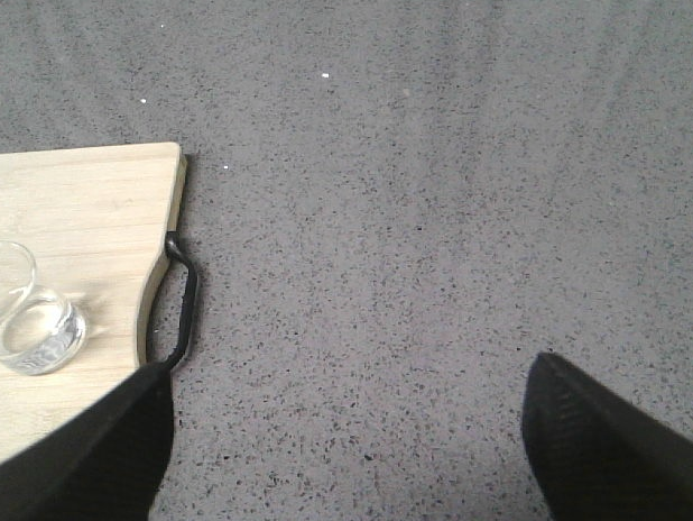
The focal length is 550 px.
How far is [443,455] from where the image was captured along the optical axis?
11.11 inches

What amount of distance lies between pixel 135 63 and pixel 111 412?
47.1cm

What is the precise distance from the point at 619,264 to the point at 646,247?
0.077ft

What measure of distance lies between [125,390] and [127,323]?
23.5cm

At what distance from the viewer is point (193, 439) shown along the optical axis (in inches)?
11.58

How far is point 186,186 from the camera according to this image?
1.315 feet

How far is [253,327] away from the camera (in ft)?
1.09

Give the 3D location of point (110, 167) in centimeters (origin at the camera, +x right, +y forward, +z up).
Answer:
(-16.6, 39.1, 6.5)

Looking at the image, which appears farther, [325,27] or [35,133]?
[325,27]

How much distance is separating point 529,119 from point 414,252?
157mm

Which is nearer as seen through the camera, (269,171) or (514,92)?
(269,171)

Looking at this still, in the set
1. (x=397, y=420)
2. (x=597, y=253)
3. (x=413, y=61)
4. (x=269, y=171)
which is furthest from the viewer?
(x=413, y=61)

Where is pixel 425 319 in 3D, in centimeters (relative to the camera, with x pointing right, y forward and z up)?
(4.7, 32.7, -3.5)

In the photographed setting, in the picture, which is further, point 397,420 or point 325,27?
point 325,27

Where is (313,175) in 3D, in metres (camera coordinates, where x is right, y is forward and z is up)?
(-0.024, 0.401, 0.062)

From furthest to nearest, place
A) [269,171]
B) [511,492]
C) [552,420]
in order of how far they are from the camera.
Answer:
[269,171]
[511,492]
[552,420]

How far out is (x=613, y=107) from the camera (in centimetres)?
42.6

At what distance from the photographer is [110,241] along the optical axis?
13.87 inches

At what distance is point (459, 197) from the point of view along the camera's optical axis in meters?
0.38

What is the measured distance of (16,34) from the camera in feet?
1.73

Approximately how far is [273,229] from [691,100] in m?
0.34

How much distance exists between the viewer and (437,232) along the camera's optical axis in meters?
0.36

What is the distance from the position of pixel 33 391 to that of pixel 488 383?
244 millimetres
